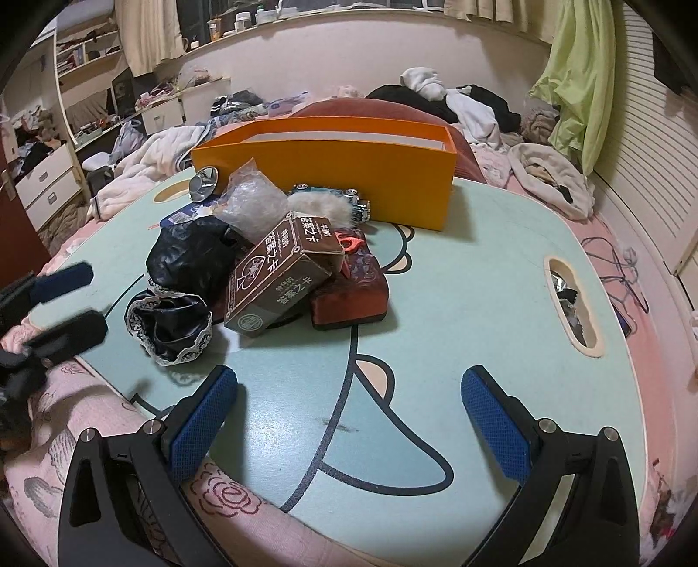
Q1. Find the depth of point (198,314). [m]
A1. 0.116 m.

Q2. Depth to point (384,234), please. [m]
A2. 0.197 m.

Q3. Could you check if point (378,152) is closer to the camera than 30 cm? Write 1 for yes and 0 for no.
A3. 1

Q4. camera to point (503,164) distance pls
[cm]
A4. 63.6 cm.

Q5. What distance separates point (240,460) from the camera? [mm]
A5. 87 mm.

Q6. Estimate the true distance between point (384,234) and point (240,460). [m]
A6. 0.172 m.

